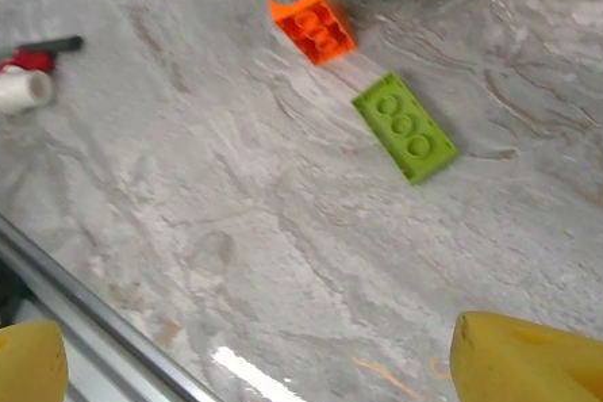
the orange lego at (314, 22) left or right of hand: right
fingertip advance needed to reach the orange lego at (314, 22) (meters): 0.25
